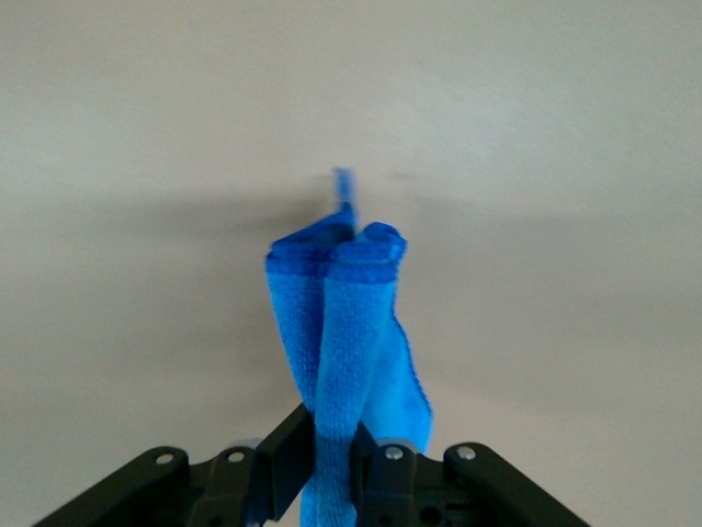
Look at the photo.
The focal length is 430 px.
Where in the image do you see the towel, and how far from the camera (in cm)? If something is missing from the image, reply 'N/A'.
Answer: (344, 320), 12.1cm
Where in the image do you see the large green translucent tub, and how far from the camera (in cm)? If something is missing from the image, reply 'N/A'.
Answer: N/A
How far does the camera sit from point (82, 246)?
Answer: 32.1cm
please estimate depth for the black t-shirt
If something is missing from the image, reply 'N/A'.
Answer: N/A
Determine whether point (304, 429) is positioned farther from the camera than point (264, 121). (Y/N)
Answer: N
